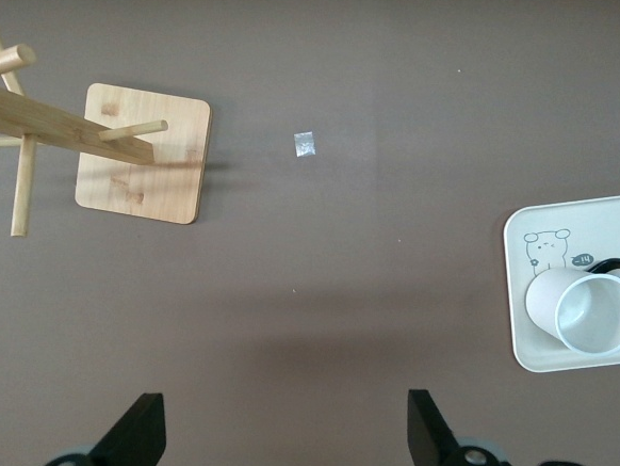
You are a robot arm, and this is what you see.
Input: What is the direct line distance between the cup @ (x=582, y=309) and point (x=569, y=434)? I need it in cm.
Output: 17.2 centimetres
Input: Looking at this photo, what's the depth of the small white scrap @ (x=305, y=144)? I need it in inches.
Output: 21.1 inches
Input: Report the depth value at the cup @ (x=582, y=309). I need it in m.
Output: 0.533 metres
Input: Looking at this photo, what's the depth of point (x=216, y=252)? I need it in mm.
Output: 547 millimetres
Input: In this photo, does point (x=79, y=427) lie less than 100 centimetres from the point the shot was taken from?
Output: Yes
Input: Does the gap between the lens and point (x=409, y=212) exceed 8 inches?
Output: Yes
